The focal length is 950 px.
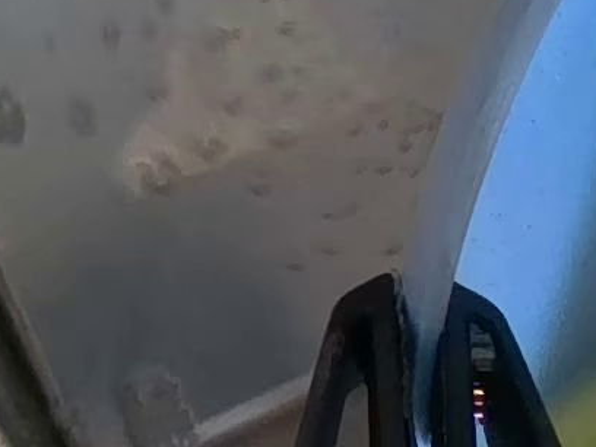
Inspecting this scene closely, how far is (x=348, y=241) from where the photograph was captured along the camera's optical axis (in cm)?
48.5

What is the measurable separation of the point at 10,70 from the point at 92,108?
39 mm

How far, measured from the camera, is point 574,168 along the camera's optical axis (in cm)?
15.9

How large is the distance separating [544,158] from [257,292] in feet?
1.057

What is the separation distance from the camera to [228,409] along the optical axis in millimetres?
446

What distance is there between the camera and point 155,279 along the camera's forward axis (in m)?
0.456

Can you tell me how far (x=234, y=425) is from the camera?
1.448 feet

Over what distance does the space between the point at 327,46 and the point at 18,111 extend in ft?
0.506

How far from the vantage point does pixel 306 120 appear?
485mm

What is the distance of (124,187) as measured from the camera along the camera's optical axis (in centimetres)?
45.7

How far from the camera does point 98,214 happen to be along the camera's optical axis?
0.452m

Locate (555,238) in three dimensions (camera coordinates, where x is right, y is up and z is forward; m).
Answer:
(0.044, -0.003, 0.160)

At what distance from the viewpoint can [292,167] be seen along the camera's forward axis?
1.584 feet

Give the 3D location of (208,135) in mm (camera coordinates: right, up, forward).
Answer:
(-44, 41, 471)

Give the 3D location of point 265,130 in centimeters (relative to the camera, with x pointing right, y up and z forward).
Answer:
(-1.7, 4.4, 48.0)
